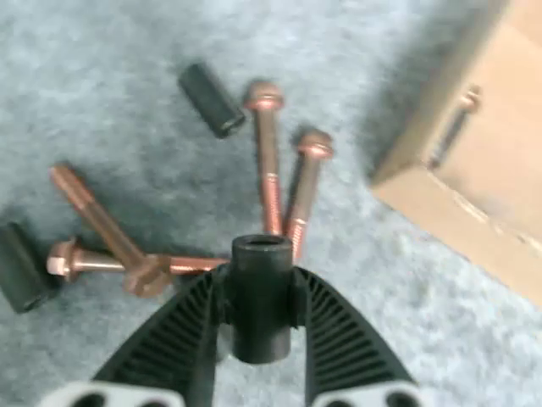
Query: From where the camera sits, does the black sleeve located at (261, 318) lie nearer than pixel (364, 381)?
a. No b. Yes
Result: a. No
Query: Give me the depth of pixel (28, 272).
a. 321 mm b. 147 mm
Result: b. 147 mm
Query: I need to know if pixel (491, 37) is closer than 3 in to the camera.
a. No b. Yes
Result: a. No
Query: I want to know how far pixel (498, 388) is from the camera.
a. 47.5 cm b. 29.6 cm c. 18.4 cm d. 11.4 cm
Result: c. 18.4 cm
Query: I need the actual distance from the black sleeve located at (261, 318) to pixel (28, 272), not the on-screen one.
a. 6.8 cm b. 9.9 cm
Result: b. 9.9 cm
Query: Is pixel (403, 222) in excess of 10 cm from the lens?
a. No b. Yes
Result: b. Yes
